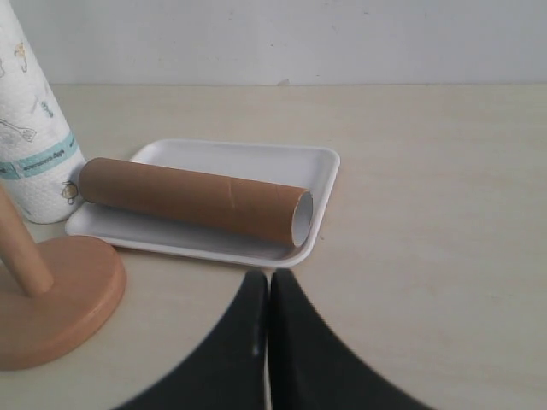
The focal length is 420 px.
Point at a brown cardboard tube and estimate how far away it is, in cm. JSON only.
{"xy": [267, 211], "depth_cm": 35.7}
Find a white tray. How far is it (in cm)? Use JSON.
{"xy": [306, 166], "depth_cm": 49.3}
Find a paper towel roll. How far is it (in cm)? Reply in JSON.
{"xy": [43, 160], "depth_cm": 43.9}
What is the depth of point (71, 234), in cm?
44.4
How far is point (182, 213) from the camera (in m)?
0.401
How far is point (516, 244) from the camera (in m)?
0.360
